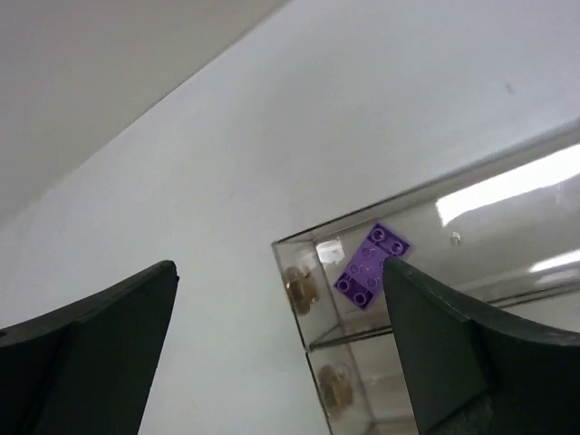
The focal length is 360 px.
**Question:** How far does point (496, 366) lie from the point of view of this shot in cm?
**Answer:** 6.7

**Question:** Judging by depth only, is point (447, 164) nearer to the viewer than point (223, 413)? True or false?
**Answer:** true

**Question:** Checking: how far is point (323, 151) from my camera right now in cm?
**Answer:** 31.6

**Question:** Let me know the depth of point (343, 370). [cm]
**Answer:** 28.3

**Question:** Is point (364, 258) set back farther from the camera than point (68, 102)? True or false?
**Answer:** false

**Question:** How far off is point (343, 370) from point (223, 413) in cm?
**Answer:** 15.2

